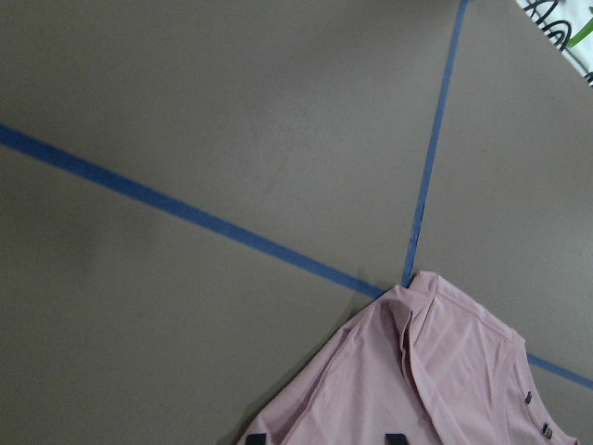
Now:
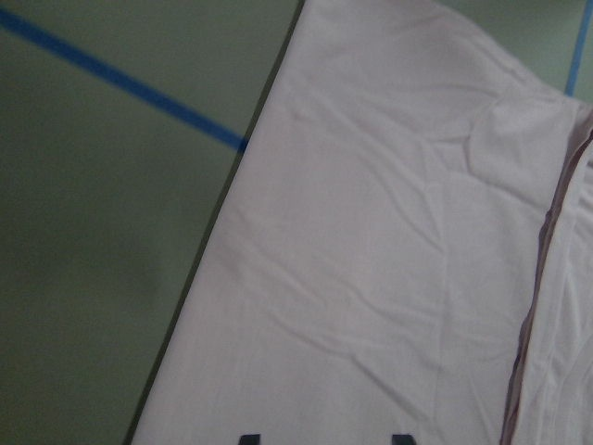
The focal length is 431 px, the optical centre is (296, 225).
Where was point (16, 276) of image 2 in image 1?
out of view
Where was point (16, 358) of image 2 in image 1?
out of view
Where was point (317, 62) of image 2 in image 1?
out of view
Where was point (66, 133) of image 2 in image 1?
out of view
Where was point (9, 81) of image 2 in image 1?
out of view
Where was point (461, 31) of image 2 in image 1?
out of view
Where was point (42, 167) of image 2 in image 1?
out of view
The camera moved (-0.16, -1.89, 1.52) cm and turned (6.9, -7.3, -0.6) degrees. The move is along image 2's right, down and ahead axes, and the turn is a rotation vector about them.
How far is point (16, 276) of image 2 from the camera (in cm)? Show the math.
In image 1: out of view, so can't triangulate
Estimated depth ≈ 21.2 cm
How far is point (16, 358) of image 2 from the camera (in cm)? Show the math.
In image 1: out of view, so can't triangulate
Estimated depth ≈ 20.7 cm
